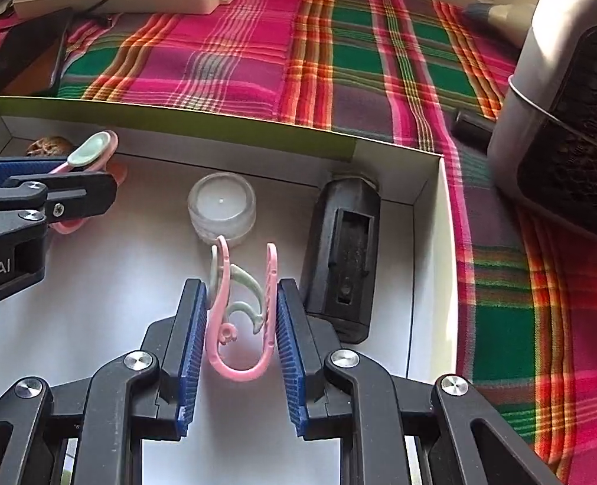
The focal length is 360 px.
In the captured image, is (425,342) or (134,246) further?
(134,246)

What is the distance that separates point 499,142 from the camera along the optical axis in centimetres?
16.2

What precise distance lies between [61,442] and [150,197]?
120 millimetres

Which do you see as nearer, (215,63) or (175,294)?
(175,294)

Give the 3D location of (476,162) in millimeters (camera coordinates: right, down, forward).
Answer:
(106, -43, 192)

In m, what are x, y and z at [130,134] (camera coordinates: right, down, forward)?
(-0.079, -0.051, 0.154)

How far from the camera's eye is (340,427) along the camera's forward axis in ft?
0.23

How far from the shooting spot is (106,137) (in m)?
0.14

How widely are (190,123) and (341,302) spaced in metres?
0.10

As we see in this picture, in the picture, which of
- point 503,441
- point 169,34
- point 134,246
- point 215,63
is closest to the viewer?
point 503,441

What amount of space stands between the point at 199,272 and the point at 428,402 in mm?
101

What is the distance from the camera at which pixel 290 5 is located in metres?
0.28

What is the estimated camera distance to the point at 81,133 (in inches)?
6.12

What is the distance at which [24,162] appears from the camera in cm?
11.3

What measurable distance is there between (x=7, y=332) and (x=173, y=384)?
0.10 meters

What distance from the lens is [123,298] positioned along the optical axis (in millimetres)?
132

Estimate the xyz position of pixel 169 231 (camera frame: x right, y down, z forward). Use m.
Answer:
(-0.055, -0.004, 0.149)

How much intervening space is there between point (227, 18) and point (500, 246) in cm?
26.2

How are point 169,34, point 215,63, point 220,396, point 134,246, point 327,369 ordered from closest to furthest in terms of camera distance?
point 327,369, point 220,396, point 134,246, point 215,63, point 169,34

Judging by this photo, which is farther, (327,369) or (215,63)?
(215,63)

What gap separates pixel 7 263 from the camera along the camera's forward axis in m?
0.07

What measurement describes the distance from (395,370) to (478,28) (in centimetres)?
35.2

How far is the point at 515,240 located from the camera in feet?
0.55
